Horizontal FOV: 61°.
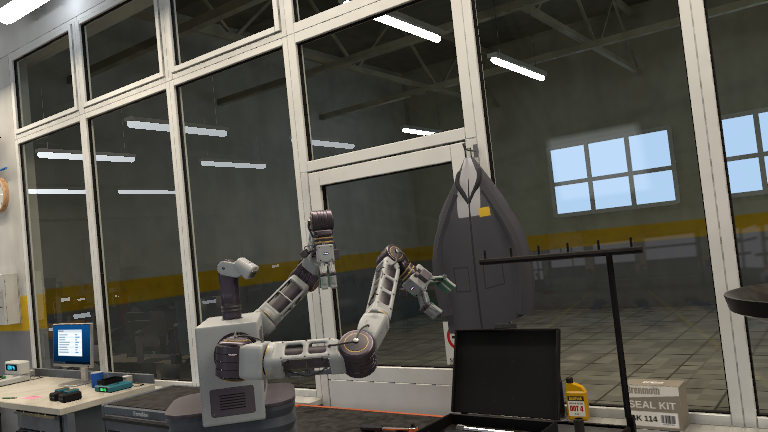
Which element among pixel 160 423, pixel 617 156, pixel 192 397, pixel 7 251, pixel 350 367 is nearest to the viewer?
pixel 350 367

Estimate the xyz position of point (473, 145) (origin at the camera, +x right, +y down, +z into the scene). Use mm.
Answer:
(399, -314, 2900)

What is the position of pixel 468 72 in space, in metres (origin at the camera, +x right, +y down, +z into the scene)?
(0.378, -0.642, 2.911)

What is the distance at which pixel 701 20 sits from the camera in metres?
2.349

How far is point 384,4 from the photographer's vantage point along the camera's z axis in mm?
3174

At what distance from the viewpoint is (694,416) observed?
2.394 m

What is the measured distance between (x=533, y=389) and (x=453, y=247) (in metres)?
0.896

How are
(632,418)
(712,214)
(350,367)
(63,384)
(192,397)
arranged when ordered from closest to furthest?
(350,367) < (632,418) < (192,397) < (712,214) < (63,384)

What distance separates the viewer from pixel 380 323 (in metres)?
1.872

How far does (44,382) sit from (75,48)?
96.65 inches

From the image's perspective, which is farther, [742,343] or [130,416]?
[130,416]

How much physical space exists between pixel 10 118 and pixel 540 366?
5137 millimetres

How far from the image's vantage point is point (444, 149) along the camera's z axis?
2994mm

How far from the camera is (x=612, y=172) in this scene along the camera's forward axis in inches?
486.91

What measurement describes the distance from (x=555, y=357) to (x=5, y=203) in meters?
5.118

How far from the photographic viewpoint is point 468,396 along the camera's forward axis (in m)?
2.203

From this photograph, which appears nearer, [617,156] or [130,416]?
[130,416]

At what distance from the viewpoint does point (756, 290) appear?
6.228ft

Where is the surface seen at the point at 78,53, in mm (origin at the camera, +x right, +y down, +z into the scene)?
(-2262, -1203, 4818)

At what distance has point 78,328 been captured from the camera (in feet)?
14.483

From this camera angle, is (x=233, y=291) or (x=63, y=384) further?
(x=63, y=384)

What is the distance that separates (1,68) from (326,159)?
3.764 m

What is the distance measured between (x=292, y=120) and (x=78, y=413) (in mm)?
2144
